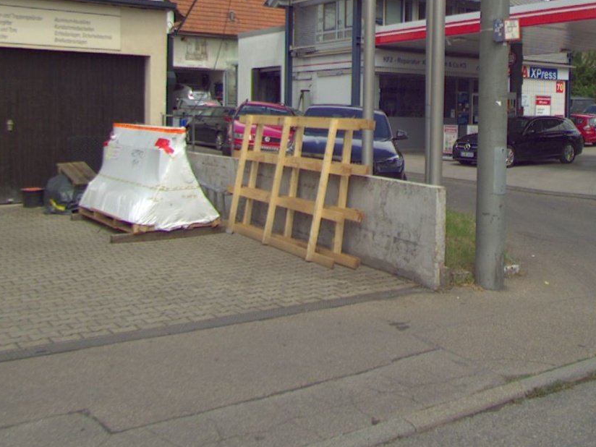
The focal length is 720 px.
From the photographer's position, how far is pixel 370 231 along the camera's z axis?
765cm

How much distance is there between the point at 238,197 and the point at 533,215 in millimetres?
4830

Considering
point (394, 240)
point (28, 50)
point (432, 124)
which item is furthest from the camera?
point (28, 50)

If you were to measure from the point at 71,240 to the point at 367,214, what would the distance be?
3699 millimetres

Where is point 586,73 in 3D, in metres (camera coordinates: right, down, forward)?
(19.98, -9.92, 47.60)

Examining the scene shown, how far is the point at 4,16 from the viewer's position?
37.8 feet

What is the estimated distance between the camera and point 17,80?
472 inches

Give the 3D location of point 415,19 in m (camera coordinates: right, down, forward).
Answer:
(4.48, -7.43, 26.40)

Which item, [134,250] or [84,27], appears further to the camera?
[84,27]

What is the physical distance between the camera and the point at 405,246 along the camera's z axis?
23.4 feet

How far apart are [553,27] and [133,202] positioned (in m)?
15.7

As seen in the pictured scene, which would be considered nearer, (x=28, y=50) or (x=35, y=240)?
(x=35, y=240)

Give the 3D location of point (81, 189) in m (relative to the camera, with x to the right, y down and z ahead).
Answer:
(-3.26, -0.51, 11.20)

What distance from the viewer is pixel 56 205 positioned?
36.7 feet

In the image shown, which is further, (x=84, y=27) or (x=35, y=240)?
(x=84, y=27)

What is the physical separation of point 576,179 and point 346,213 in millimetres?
10896

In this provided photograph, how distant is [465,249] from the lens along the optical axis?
24.3 feet

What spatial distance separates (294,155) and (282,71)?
74.5ft

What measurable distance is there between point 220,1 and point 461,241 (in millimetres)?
35603

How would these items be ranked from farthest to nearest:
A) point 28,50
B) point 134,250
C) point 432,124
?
point 28,50, point 432,124, point 134,250

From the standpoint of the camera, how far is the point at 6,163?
12.1 metres

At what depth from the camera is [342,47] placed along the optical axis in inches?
1054

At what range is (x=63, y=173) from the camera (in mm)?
11629
